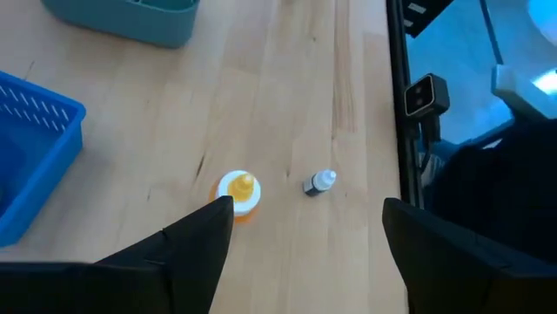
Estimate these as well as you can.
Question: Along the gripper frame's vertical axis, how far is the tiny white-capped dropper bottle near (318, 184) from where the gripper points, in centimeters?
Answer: down 5.8

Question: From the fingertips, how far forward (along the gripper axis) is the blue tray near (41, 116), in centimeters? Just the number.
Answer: 11.9

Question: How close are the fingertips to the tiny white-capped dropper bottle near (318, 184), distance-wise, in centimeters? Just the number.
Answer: 16.0

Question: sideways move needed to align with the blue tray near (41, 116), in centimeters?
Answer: left 19.8

